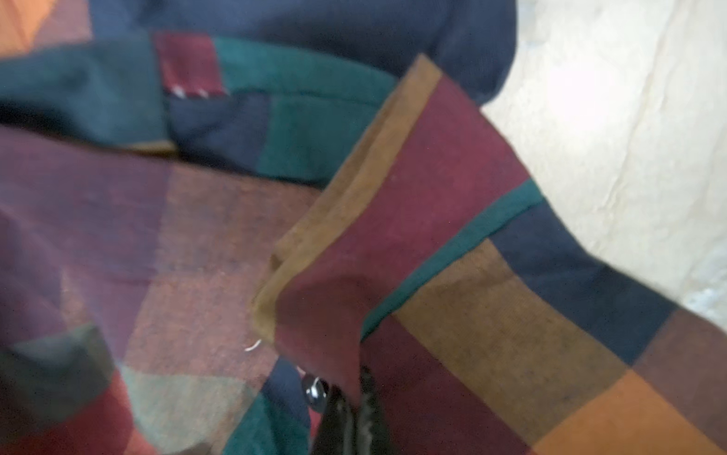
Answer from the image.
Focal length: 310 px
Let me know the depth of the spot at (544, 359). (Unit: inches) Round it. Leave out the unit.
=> 4
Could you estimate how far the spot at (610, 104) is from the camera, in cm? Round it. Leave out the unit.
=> 10
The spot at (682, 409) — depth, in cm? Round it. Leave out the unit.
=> 10
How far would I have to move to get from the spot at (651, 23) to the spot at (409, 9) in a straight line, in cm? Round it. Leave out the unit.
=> 8
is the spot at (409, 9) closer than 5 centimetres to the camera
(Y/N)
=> N
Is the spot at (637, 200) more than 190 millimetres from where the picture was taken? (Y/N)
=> N
